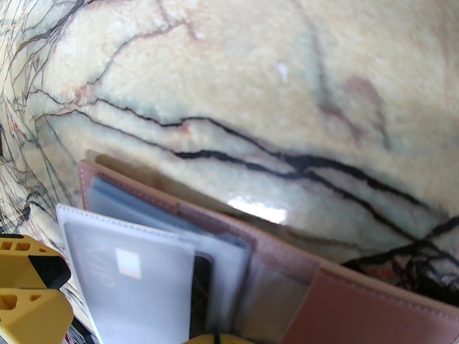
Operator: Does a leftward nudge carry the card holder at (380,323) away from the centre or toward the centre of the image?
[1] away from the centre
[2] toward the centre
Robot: 2
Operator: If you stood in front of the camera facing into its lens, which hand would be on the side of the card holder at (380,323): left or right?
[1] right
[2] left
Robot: 2
